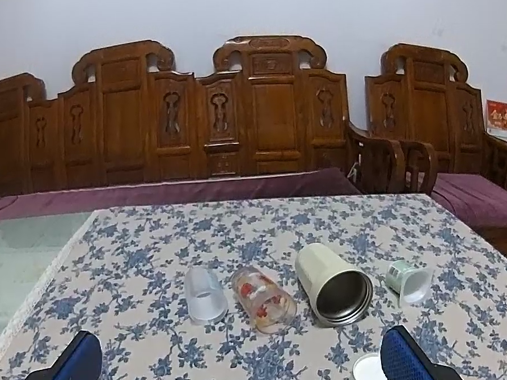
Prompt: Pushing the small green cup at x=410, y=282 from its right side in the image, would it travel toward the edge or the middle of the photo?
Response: the middle

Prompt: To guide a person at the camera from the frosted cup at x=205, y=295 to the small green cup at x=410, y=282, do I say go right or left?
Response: right

